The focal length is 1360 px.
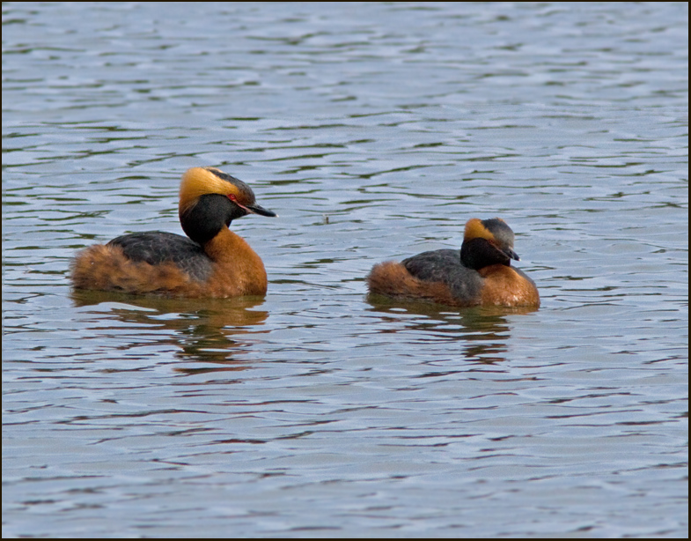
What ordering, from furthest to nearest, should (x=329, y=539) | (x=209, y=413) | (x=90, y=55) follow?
(x=90, y=55), (x=209, y=413), (x=329, y=539)

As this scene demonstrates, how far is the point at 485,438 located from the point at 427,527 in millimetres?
1536

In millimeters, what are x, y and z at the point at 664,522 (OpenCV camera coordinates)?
(1805, 1424, 7719)

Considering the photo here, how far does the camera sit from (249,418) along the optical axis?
9.42m

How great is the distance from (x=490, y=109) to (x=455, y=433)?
13.5m

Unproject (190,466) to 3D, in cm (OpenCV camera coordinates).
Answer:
(-97, 122, 849)

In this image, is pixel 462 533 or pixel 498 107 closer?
pixel 462 533

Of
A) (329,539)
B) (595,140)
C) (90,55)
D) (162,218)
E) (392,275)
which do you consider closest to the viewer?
(329,539)

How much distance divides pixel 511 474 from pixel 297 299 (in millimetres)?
5157

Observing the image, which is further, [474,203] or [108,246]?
[474,203]

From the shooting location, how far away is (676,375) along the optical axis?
34.4 ft

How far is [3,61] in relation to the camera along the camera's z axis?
2497cm

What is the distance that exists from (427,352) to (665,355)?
1932mm

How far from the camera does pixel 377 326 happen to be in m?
12.2

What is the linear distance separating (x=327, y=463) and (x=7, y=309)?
512cm

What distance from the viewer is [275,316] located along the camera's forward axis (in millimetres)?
12664

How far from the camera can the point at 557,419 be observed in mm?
9422

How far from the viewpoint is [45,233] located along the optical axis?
15.6 m

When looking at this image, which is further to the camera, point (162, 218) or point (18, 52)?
point (18, 52)

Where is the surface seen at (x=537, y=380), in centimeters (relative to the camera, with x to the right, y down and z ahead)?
(147, 84, 1043)

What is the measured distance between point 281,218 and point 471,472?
27.8ft

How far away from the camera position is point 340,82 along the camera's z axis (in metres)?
23.8

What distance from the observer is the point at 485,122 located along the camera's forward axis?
21.3 meters
